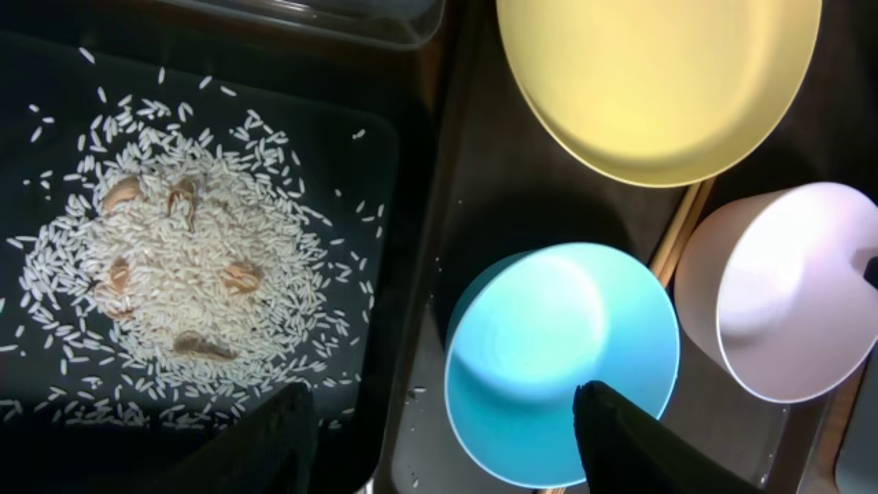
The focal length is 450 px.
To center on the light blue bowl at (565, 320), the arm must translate right.
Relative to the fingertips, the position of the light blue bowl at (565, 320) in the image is higher.
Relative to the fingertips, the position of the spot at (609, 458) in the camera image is lower.
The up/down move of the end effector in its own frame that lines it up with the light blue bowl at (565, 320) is 7.5 cm down.
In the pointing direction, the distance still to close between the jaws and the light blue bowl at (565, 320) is 13.7 cm.
